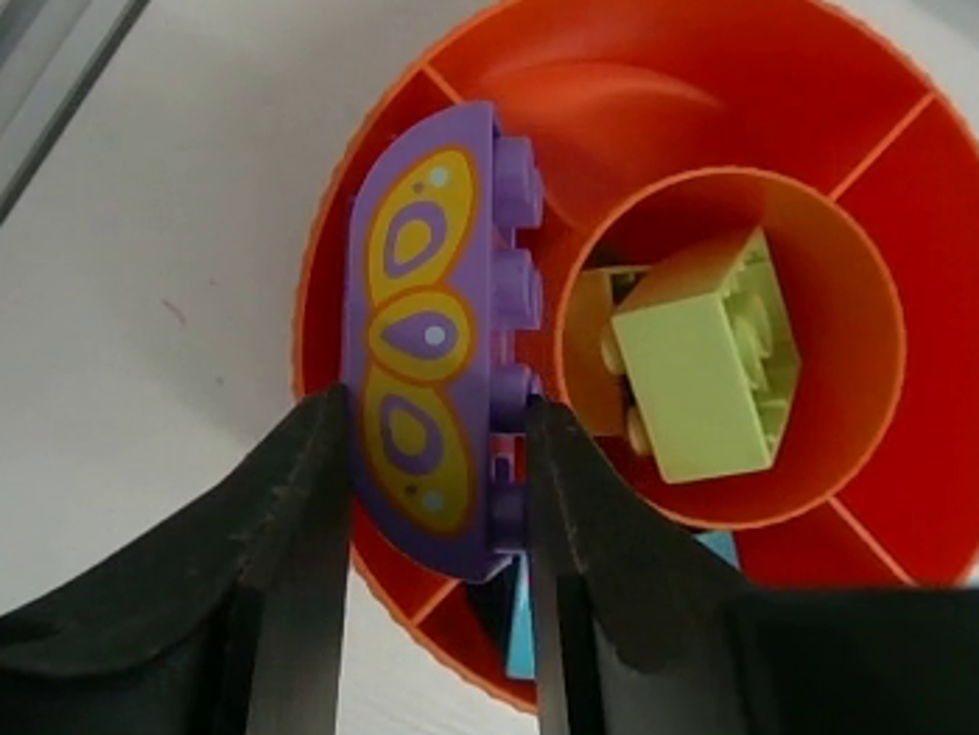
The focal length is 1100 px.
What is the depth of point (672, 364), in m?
0.183
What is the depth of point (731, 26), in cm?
23.0
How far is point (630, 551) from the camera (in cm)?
9.0
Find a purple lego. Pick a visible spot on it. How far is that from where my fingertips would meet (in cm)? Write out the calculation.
Where the fingertips would meet: pixel (438, 422), depth ≈ 14.9 cm
Purple lego: pixel (443, 286), depth ≈ 13.7 cm
Ahead = object depth - fingertip depth = 13.7 - 14.9 = -1.2 cm
Right of the fingertips ≈ 0.1 cm
Down from the fingertips ≈ -1.8 cm
Straight-line distance = √(ahead² + right² + down²) = √((-1.2)² + 0.1² + (-1.8)²) = 2.2 cm
